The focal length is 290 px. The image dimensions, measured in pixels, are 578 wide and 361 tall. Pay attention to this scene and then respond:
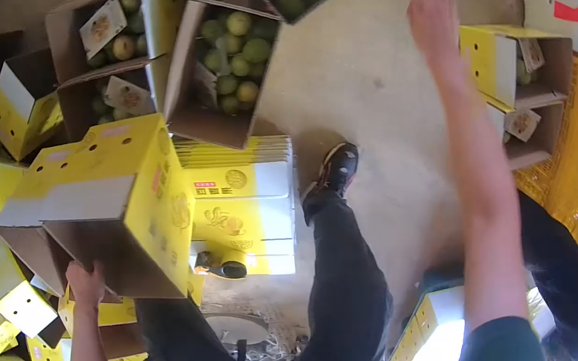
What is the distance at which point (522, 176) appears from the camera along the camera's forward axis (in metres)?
0.84

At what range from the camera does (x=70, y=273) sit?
0.41 metres

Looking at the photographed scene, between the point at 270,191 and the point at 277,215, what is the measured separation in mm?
82

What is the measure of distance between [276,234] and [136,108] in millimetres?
521

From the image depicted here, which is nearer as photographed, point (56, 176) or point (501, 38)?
point (56, 176)

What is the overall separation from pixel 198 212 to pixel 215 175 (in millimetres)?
143

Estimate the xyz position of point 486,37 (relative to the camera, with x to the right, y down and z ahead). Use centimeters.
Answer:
(52.8, -36.1, 55.6)

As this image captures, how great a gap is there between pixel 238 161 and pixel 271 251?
1.051ft

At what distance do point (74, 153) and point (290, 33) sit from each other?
1.917 ft

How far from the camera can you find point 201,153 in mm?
733

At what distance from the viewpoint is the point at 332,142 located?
0.85 meters

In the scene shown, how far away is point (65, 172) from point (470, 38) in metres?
1.05

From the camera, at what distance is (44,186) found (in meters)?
0.42

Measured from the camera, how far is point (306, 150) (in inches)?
33.88

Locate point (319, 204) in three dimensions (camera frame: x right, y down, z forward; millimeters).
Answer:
(81, 64, 758)

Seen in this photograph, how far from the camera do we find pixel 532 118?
62.0 cm

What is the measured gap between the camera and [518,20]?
649mm

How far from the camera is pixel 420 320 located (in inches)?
43.68

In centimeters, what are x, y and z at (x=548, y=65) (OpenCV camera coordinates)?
(83.5, -33.1, 57.6)
